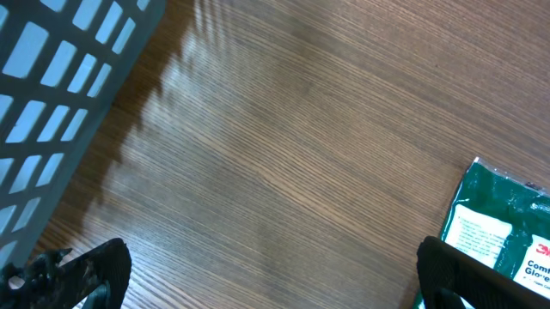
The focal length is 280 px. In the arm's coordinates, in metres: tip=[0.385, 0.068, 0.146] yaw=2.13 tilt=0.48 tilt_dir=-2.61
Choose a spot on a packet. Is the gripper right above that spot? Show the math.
Packet: at (495, 228)
Going straight down, the gripper lands at: (272, 196)
Error right in the picture ~ 0.201 m
Error up in the picture ~ -0.026 m
Picture right, in the arm's axes = (cos(yaw), sin(yaw)) = (cos(2.13), sin(2.13)) = (-0.531, 0.848)
Picture up, in the arm's axes = (-sin(yaw), cos(yaw)) = (-0.848, -0.531)
Move = error right * picture right + error up * picture up = 0.201 * (-0.531, 0.848) + (-0.026) * (-0.848, -0.531) = (-0.085, 0.184) m
Goal = tip + move = (0.385, 0.068) + (-0.085, 0.184) = (0.300, 0.252) m
Length of the move = sqrt((-0.085)**2 + 0.184**2) = 0.203 m
Lined up (within 0.02 m)? 0.203 >= 0.02, so no
